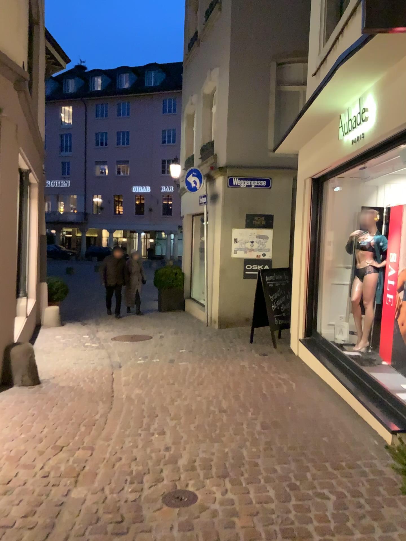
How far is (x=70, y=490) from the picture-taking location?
8.71ft

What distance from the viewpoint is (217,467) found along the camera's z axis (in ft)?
9.71

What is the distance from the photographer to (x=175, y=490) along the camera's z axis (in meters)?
2.67

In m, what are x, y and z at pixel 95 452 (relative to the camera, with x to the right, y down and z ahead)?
(-0.76, 1.33, 3.19)

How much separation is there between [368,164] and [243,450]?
3152 millimetres

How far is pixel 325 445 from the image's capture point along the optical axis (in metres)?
3.29

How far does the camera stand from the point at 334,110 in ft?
14.3

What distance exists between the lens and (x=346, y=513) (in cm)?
241

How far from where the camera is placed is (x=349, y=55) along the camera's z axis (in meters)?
3.11

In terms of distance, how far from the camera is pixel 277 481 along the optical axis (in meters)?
2.75

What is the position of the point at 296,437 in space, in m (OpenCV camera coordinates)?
(0.72, 1.33, 3.46)

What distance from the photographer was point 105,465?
3002 mm

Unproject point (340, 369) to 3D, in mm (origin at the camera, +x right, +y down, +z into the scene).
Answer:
(1531, 1166, 4992)

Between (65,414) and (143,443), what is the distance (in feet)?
3.14
